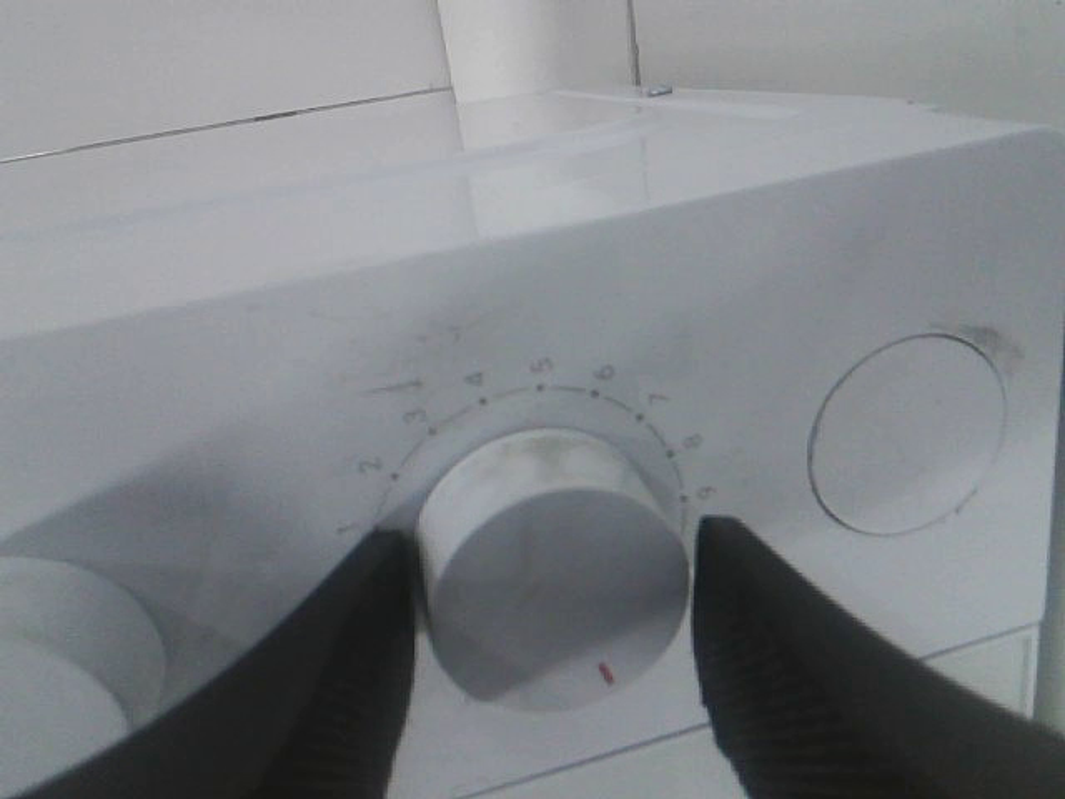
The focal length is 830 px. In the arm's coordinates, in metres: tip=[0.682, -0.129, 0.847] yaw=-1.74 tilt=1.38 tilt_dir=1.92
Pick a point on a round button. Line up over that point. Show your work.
Round button: pixel (907, 433)
Spot straight below the gripper: (535, 586)
Error right in the picture ≈ -0.011 m, ignoring height (the point only appears right of the landing spot because of the viewpoint)
Error up in the picture ≈ 0.004 m
Picture right, in the arm's axes = (cos(yaw), sin(yaw)) = (cos(-1.74), sin(-1.74)) = (-0.168, -0.986)
Picture up, in the arm's axes = (-sin(yaw), cos(yaw)) = (0.986, -0.168)
Move = error right * picture right + error up * picture up = -0.011 * (-0.168, -0.986) + 0.004 * (0.986, -0.168) = (0.006, 0.010) m
Target = tip + move = (0.682, -0.129) + (0.006, 0.010) = (0.688, -0.119) m
Length of the move = sqrt(0.006^2 + 0.010^2) = 0.012 m
Lined up before the move (within 0.02 m)? 0.012 < 0.02, so yes
